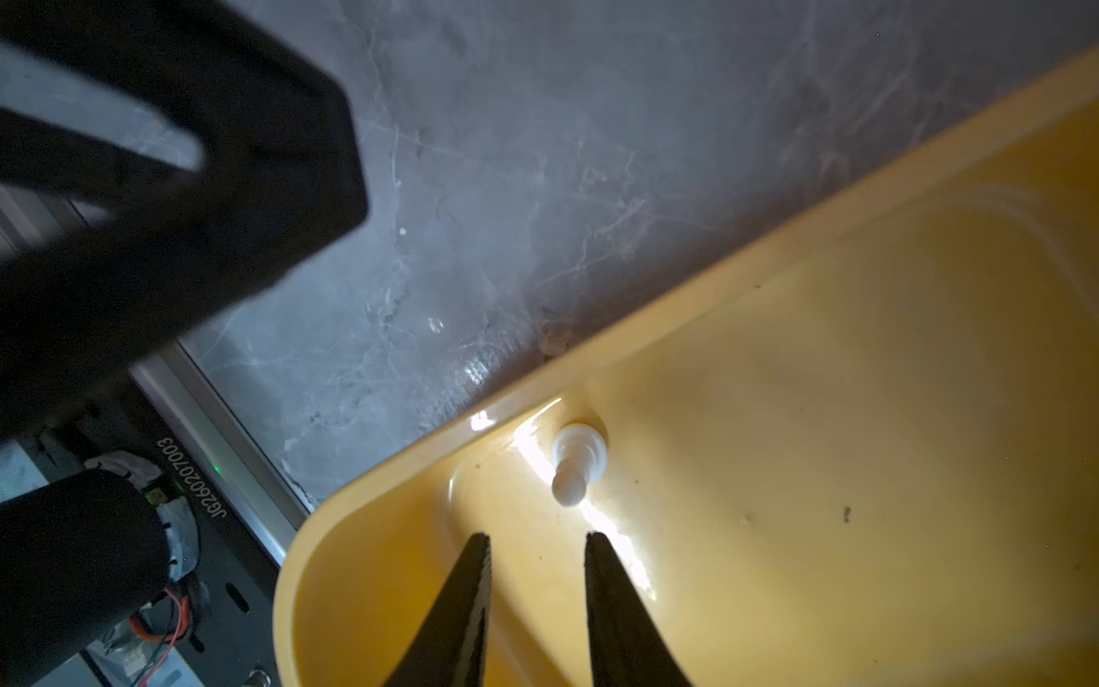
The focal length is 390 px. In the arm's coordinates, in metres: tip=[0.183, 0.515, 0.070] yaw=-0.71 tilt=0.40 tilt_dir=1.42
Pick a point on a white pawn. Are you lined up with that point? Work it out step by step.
White pawn: at (574, 464)
Where the gripper would land: (561, 466)
Gap right in the picture ~ 0.007 m
Gap up in the picture ~ 0.009 m
Picture right, in the arm's axes = (cos(yaw), sin(yaw)) = (cos(-0.71), sin(-0.71)) = (0.758, -0.652)
Picture up, in the arm's axes = (-sin(yaw), cos(yaw)) = (0.652, 0.758)
Move = gap right * picture right + gap up * picture up = 0.007 * (0.758, -0.652) + 0.009 * (0.652, 0.758) = (0.011, 0.002) m
New position = tip + move = (0.183, 0.515) + (0.011, 0.002) = (0.194, 0.517) m
Distance to move = sqrt(0.011**2 + 0.002**2) = 0.011 m
Lined up (within 0.02 m)? 0.011 < 0.02, so yes
